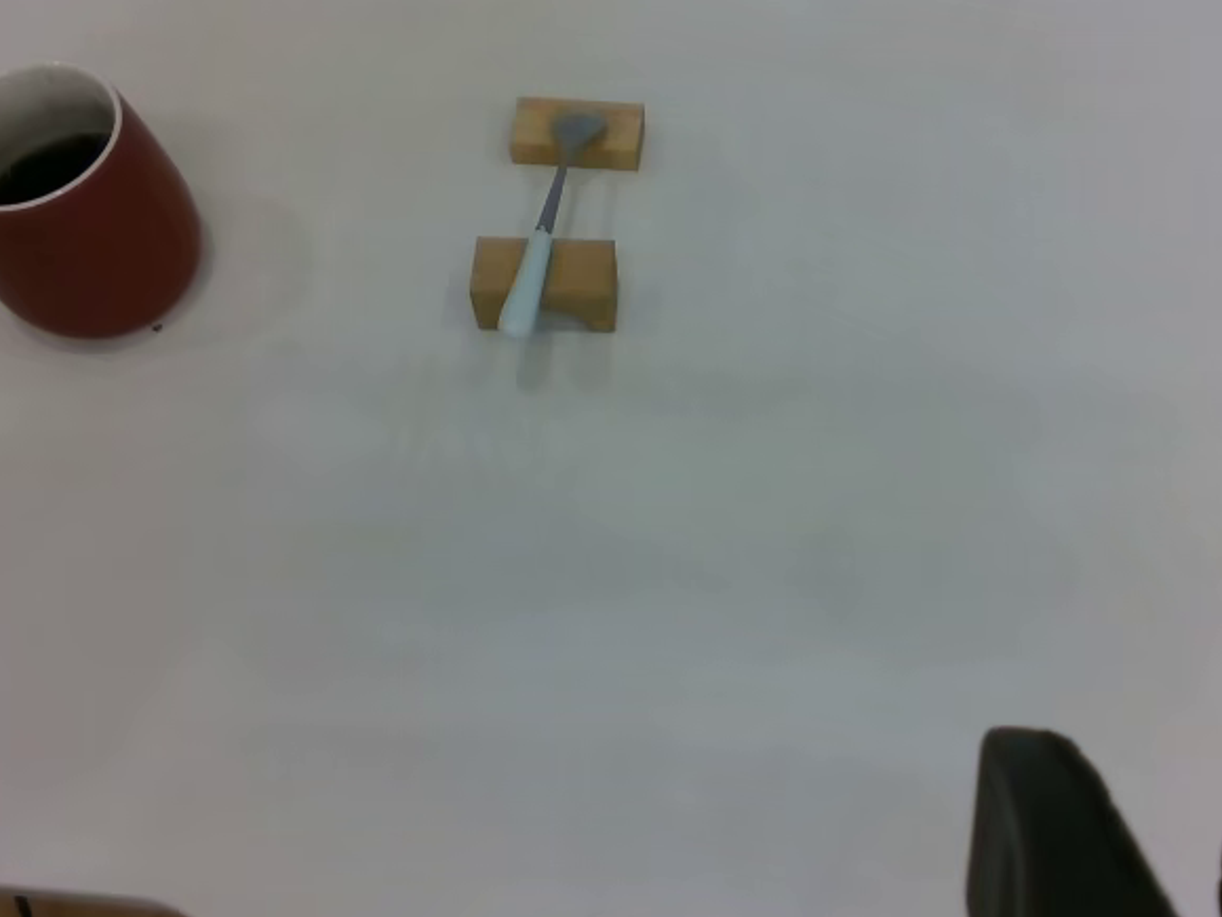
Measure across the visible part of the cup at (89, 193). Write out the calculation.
True size ≈ 11.0 cm
Edge pixels: (89, 72), (89, 338)
Size in the image = 338 - 72 = 266 px
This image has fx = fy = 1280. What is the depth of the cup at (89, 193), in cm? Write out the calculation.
Depth = focal length × true size / size in the image = 1280 × 11.0 / 266 = 52.9 cm
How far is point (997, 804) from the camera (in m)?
0.11
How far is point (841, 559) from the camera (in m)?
0.51
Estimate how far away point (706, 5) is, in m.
0.66
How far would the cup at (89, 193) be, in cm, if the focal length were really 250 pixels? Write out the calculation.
Depth = focal length × true size / size in the image = 250 × 11.0 / 266 = 10.3 cm
